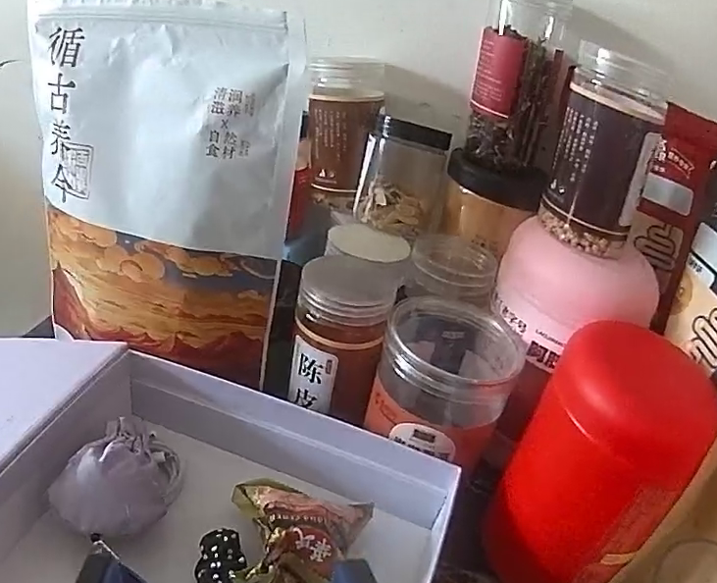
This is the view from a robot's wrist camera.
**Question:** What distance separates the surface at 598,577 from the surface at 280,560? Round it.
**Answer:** It's about 0.18 m.

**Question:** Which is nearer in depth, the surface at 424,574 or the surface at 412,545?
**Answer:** Should be the surface at 424,574.

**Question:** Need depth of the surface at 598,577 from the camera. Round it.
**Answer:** Roughly 0.30 m from the viewpoint.

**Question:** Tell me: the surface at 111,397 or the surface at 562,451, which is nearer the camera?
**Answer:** The surface at 562,451, I think.

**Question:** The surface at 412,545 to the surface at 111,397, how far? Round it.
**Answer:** My estimate is 0.22 m.

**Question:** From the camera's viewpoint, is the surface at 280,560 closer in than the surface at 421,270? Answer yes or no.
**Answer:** yes

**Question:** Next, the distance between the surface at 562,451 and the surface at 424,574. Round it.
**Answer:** Somewhere around 0.10 m.

